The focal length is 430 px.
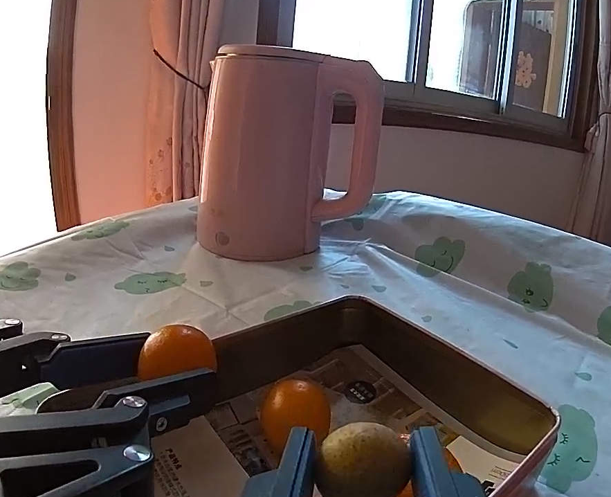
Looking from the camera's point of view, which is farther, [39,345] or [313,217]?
[313,217]

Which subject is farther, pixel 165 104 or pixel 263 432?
pixel 165 104

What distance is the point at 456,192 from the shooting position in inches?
61.97

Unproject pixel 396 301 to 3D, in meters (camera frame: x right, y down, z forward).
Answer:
(0.076, 0.044, 0.350)

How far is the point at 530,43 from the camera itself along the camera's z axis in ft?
5.511

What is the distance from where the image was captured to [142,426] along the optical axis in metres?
0.109

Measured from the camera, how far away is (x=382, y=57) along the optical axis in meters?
1.362

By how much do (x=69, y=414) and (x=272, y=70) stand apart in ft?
1.139

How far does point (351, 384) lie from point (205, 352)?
111 millimetres

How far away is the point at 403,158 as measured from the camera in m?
1.410

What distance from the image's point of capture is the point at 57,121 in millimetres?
896

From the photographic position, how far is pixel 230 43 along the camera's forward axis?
97.5cm

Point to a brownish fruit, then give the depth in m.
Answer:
[365, 466], 0.095 m

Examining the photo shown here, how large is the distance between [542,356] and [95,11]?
111.8cm

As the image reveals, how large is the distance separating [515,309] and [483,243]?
8.4 centimetres

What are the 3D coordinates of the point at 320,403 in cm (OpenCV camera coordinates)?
(0.6, 7.3, 19.1)

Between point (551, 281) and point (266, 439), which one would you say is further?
point (551, 281)

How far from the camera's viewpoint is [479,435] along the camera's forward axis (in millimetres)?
199
